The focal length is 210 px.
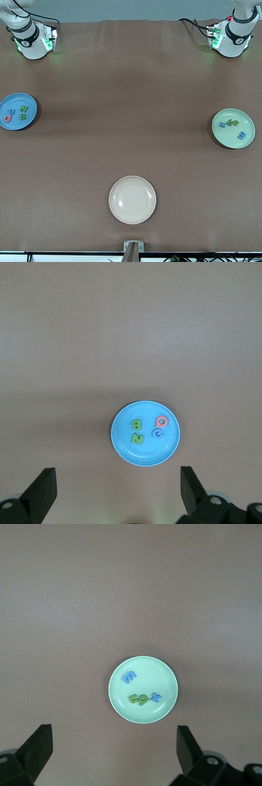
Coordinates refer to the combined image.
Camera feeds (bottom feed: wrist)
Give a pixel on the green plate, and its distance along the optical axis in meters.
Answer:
(166, 671), 0.615 meters

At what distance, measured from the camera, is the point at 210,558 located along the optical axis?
1.976 feet

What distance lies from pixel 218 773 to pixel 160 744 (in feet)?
1.977

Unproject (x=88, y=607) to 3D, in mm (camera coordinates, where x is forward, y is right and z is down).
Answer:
(612, -122, -136)

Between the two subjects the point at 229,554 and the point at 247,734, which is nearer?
the point at 229,554

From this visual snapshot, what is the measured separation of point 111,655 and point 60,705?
0.218m

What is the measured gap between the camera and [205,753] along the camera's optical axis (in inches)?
25.79

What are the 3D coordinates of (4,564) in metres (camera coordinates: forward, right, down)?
(0.597, -0.362, -0.259)

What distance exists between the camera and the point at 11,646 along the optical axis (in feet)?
2.033

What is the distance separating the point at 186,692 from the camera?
0.637 m

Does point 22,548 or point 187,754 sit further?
point 22,548

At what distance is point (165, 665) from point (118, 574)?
0.293 metres

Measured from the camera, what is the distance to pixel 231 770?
0.105 m

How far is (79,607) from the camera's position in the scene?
61.1 centimetres

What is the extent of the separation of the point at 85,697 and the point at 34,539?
479mm

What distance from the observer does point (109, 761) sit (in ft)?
2.155

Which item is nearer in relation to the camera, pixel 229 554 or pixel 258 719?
pixel 229 554

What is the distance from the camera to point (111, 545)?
59.6cm
